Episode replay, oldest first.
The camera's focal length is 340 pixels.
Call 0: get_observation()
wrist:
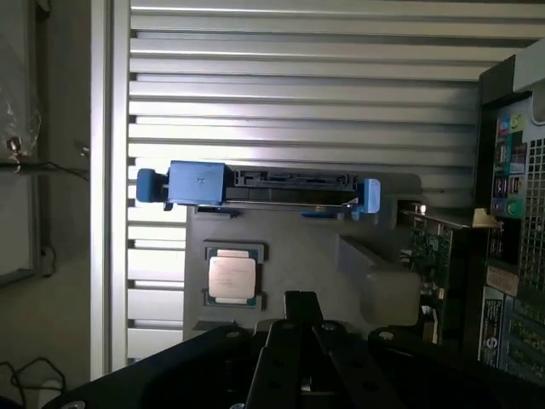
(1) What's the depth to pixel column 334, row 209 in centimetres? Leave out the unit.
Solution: 17.3
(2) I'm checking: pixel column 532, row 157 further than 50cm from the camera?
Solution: No
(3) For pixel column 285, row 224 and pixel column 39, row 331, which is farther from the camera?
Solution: pixel column 39, row 331
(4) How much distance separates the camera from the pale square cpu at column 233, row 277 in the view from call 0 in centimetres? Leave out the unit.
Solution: 30.2
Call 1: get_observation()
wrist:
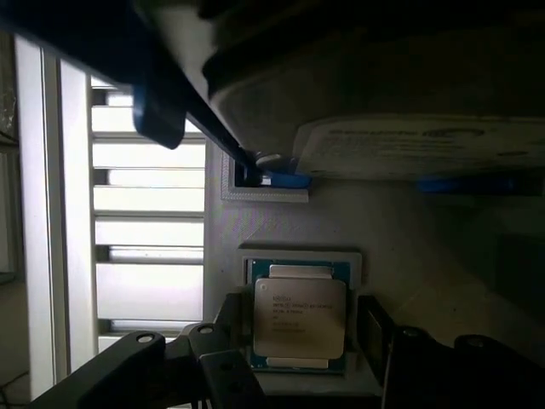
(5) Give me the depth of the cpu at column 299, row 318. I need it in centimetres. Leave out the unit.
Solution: 15.1
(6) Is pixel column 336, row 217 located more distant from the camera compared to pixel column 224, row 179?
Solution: Yes
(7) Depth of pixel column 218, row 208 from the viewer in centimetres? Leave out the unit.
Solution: 16.3
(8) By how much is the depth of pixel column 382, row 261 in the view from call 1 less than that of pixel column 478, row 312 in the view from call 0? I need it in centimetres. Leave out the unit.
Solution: 14.1
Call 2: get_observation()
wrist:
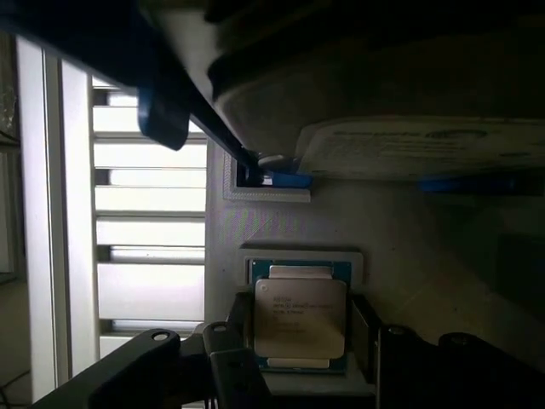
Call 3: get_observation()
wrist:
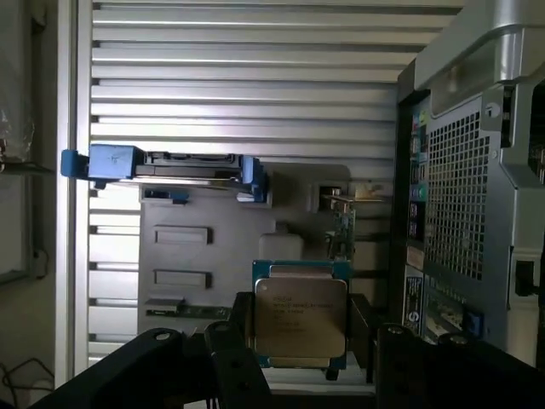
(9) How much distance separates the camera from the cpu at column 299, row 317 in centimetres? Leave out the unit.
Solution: 13.8
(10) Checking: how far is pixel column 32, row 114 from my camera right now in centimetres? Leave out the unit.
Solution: 111.9
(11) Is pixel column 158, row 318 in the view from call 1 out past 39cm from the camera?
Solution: No
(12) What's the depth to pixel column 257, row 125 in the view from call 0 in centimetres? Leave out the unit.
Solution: 31.7
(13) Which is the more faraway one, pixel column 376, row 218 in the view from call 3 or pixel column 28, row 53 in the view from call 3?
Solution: pixel column 28, row 53 in the view from call 3
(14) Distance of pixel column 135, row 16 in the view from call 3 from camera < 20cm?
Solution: No
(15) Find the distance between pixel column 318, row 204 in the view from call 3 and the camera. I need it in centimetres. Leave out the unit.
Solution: 31.1
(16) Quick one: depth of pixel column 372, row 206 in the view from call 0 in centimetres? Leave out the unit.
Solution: 15.3
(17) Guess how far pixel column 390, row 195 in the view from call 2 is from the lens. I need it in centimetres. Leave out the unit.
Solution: 16.1
